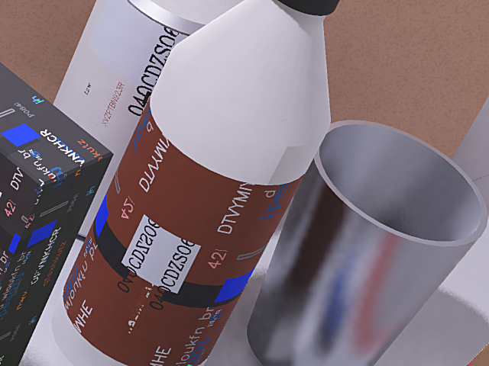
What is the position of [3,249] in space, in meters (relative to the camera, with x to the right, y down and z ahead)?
(-0.073, 0.020, 0.546)

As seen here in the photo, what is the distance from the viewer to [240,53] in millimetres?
653

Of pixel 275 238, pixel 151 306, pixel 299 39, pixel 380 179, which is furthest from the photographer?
pixel 275 238

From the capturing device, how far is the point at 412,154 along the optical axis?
30.62 inches

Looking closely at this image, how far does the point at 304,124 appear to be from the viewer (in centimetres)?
66.3

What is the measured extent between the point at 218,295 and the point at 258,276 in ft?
0.41

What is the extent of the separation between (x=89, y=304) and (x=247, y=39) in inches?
5.29

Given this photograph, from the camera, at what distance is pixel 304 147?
667 mm

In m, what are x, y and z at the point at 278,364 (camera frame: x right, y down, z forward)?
(0.015, 0.078, 0.771)

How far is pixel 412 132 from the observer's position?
879mm

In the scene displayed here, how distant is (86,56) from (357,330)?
0.533ft

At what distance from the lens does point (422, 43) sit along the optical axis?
848 millimetres

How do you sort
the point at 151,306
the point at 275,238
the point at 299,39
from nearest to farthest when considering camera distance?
the point at 299,39 < the point at 151,306 < the point at 275,238

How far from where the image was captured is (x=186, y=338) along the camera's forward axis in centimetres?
71.4

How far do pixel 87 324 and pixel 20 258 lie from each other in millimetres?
171

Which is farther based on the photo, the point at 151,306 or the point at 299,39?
the point at 151,306

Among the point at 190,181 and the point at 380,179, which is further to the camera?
the point at 380,179

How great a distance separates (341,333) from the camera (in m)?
0.75

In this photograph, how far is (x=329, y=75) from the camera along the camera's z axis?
33.70 inches

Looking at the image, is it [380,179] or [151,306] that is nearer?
[151,306]

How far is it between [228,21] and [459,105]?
23.8cm

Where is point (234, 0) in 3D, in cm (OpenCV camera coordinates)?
(-0.4, -7.8, 76.0)

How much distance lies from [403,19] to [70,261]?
0.20 m
